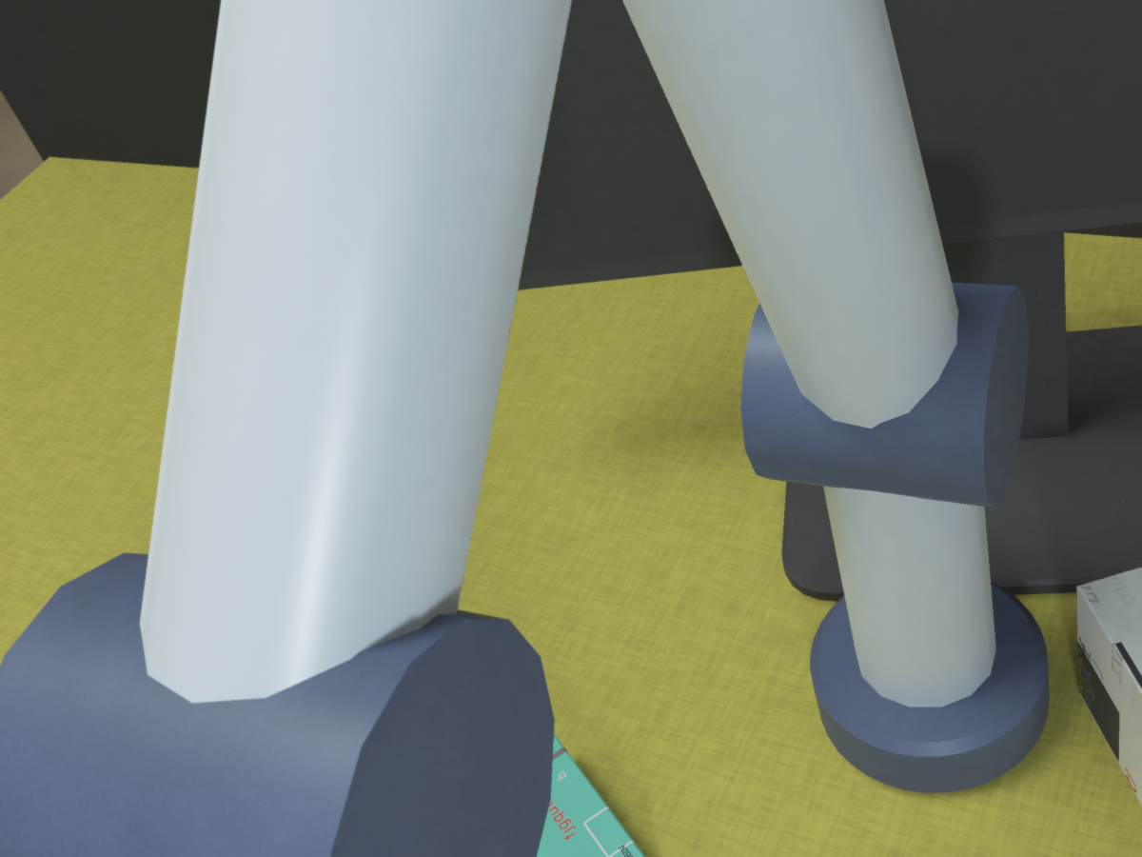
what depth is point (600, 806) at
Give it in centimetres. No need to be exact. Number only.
57
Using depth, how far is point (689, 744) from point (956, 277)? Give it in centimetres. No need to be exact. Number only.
24
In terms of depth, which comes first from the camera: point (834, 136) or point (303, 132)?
point (303, 132)
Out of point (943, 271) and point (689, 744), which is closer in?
point (943, 271)
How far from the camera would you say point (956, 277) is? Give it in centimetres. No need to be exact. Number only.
61
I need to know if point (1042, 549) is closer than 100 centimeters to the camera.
yes
